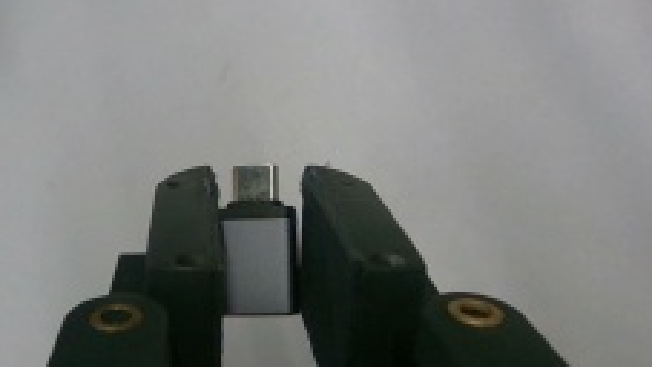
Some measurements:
Where in the image do you see the small silver adapter, and how far from the camera (in millimetres)?
=> (259, 262), 94 mm
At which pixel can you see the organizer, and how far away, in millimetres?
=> Not in view.
